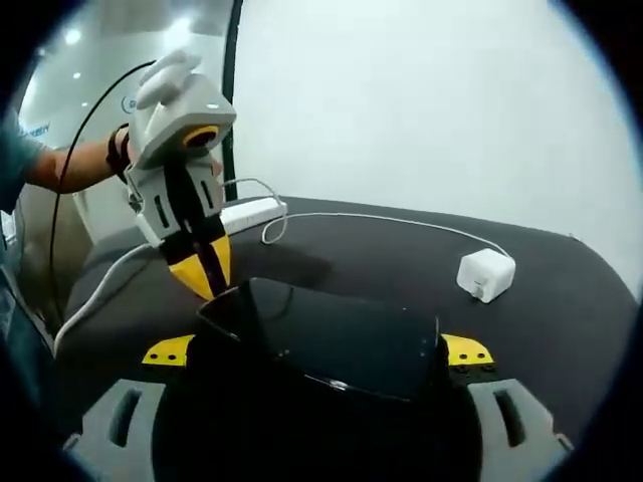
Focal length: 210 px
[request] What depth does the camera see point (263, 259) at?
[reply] About 24.7 cm from the camera.
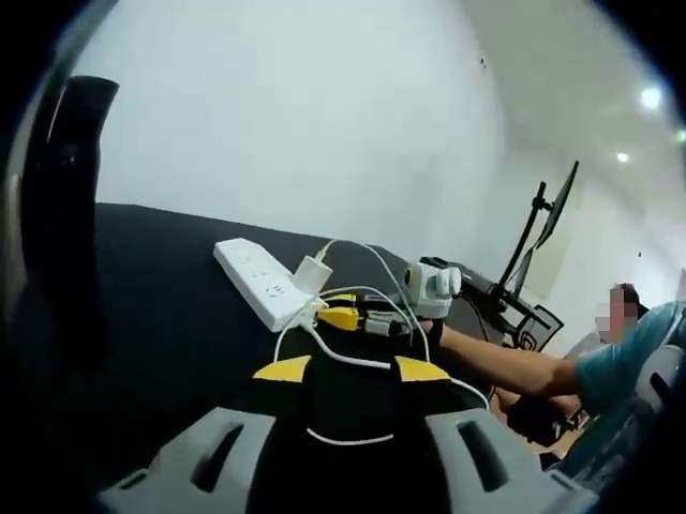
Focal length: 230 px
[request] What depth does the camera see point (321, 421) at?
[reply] About 16.1 cm from the camera.
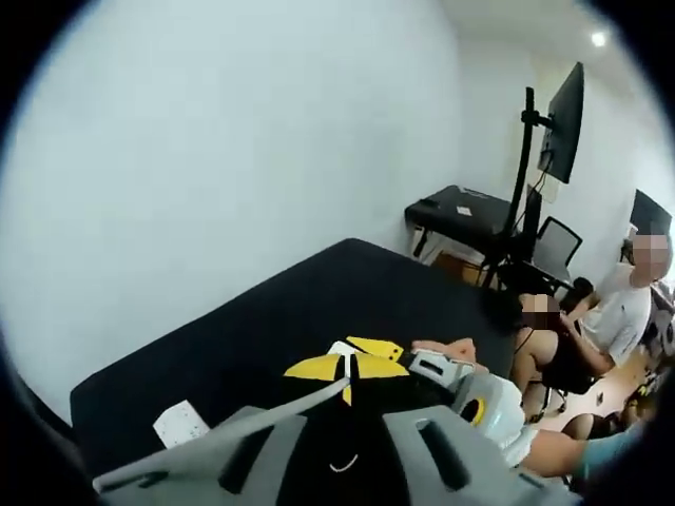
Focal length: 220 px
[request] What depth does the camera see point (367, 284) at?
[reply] About 63.3 cm from the camera.
